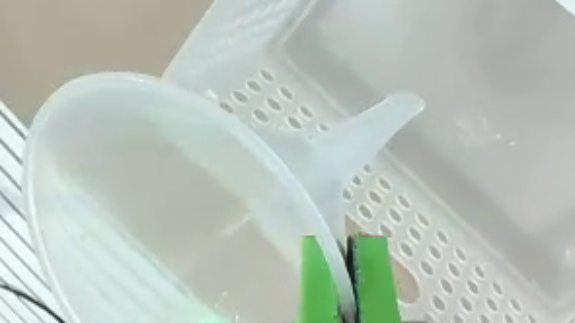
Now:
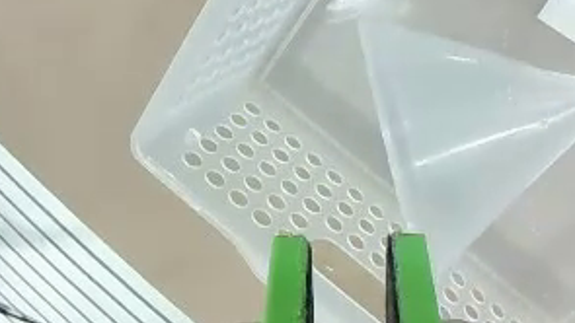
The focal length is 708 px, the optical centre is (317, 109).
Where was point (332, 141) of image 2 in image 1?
[344, 112]
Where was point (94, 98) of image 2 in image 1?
[104, 60]
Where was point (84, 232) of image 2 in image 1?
[75, 201]
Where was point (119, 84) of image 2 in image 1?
[131, 48]
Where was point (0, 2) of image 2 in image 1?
out of view
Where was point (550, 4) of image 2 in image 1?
out of view
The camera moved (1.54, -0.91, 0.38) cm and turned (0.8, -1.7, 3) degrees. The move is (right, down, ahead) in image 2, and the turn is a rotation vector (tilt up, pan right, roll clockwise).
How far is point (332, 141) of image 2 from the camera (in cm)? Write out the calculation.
In image 1: (344, 112)
Lens distortion: small
With the camera's turn undone = (344, 112) rotated by (-0.8, 1.7, -3) degrees = (365, 120)
Disparity in x = 365 - 332 = 33 px
Pixels from centre = 365 - 317 = 48 px
Depth = (focal length * move right - pixels from centre * move ahead) / disparity = (708 * 1.54 - 48 * 0.38) / 33 = (1090.32 - 18.24) / 33 = 1072.08 / 33 = 32.5 cm
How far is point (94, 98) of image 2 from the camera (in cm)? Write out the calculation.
In image 1: (104, 60)
Lens distortion: too large to triangulate
Depth by eye ≈ 37.0 cm
